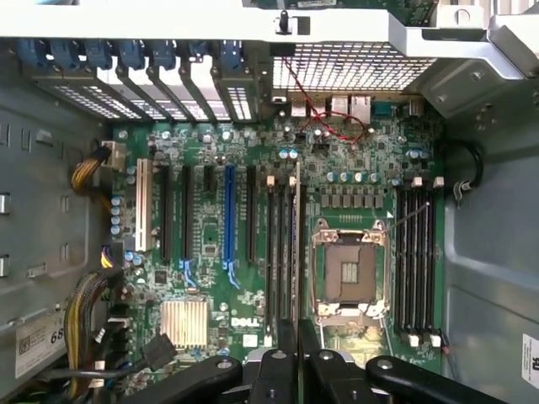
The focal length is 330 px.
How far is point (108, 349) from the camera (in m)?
0.30
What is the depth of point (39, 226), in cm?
23.0
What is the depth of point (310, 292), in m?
0.32
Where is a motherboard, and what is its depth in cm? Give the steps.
Pixel: (246, 227)
Opposite edges: (123, 254), (442, 233)
Size in pixels = sqrt((442 - 123)**2 + (254 - 233)**2) = 320 px
True size ~ 30.7 cm
Distance = focal length * true size / size in pixels = 330 * 30.7 / 320 = 31.7 cm
